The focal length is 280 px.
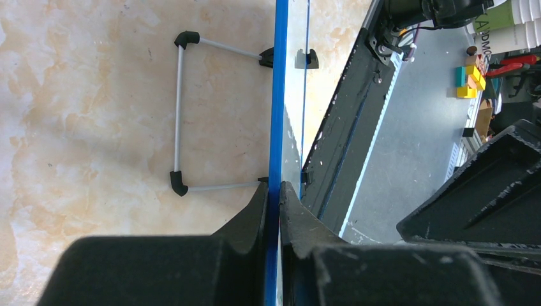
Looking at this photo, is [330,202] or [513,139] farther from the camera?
[330,202]

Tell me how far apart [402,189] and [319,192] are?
24.6 centimetres

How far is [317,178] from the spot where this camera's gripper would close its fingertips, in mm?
257

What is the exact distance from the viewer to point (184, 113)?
0.270m

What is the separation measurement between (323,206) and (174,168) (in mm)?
231

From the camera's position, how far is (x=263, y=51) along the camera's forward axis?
0.326 metres

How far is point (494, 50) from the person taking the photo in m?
0.773

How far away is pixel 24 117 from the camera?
7.69 inches

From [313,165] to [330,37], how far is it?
0.625 ft

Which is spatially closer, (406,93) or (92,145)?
(92,145)

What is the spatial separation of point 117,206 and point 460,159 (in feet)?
2.777

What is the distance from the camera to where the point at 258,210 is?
3.97 inches

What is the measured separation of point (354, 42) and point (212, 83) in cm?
26.8

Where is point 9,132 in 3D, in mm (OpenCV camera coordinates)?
(-186, -15, 191)

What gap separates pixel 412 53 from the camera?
55.6 centimetres

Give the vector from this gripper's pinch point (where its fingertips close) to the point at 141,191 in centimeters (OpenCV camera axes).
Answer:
(-12.1, 1.5, 9.9)

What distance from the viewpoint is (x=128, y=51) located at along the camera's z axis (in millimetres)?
236

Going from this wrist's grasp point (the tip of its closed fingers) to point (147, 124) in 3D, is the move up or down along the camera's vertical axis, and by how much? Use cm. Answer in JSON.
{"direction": "up", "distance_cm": 4.5}

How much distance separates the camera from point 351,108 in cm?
44.2

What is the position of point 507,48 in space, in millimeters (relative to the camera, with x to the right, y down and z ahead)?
(643, -289, 754)

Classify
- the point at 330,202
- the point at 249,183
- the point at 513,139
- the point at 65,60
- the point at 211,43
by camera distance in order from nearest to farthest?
1. the point at 513,139
2. the point at 65,60
3. the point at 211,43
4. the point at 249,183
5. the point at 330,202

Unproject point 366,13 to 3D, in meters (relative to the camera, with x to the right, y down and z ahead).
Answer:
(0.153, -0.233, 0.457)

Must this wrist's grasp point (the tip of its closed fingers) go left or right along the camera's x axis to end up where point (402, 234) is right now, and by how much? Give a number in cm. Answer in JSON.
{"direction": "right", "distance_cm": 7.7}

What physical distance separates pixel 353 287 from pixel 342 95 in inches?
16.51

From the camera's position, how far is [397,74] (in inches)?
20.65

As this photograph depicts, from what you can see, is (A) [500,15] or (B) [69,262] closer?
(B) [69,262]

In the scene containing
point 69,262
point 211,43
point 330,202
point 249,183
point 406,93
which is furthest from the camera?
point 406,93
